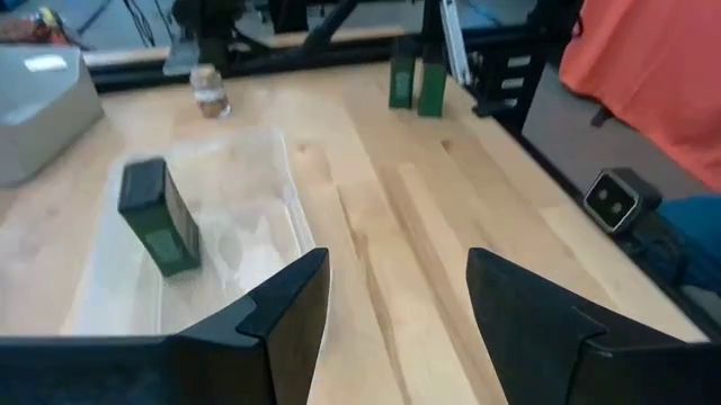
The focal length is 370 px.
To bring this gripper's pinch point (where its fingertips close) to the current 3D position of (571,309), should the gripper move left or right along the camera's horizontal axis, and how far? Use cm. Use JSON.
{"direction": "right", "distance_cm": 2.9}

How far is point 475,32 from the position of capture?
2.228ft

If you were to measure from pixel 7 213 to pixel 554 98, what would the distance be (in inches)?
103.97

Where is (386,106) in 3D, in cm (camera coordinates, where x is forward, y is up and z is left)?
(52.1, 14.3, -3.3)

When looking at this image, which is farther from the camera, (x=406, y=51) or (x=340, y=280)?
(x=406, y=51)

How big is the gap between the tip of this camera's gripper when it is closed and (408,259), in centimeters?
21.6

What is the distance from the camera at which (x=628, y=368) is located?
49mm

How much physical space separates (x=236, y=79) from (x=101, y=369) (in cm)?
62.2

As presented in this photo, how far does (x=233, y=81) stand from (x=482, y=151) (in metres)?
0.401

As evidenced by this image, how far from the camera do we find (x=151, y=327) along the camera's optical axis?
27.6 cm

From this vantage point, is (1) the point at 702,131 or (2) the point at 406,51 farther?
(1) the point at 702,131

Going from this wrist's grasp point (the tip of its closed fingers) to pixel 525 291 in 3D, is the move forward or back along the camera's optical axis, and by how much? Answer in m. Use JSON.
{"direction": "back", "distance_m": 0.034}

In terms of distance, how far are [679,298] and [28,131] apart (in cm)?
64.7

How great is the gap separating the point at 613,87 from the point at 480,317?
2.568 m

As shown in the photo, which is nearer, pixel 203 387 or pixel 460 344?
pixel 203 387

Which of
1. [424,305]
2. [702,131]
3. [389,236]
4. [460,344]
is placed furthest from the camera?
[702,131]

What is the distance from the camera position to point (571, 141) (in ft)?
6.538

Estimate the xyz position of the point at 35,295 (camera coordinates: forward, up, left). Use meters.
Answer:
(0.297, -0.073, 0.270)

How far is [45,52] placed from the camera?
49.1cm

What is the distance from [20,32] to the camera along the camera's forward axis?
6.758ft

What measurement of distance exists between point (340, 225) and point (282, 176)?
0.338ft

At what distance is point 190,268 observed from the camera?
306mm

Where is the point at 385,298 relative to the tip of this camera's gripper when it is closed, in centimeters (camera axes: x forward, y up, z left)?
(18.4, -5.5, -0.8)

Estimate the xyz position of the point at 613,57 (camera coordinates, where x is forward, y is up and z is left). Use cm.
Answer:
(206.0, 84.8, -142.6)

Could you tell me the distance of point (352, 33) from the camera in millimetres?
693

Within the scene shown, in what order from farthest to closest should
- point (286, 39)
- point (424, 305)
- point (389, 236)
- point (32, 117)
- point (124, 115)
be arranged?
point (286, 39) → point (124, 115) → point (32, 117) → point (389, 236) → point (424, 305)

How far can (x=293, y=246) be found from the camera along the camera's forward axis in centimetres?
33.3
